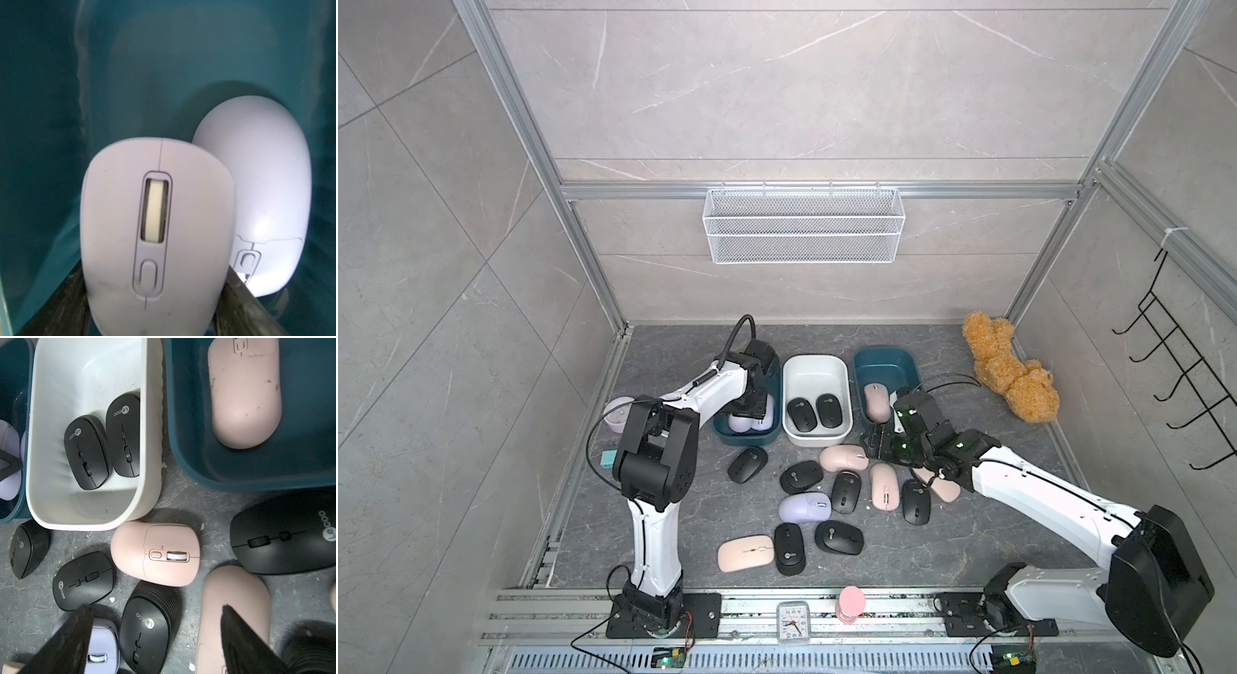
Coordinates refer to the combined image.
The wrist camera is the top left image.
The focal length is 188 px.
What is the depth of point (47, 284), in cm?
10.5
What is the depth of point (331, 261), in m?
0.09
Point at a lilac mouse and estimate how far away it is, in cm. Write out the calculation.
Position in the image: (156, 232)
Opposite edges: (80, 236), (232, 236)
Apparent span = 232 - 80 = 152 px
True span ≈ 5.4 cm
Depth = focal length * true span / apparent span = 188 * 5.4 / 152 = 6.7 cm
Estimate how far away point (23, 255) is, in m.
0.09
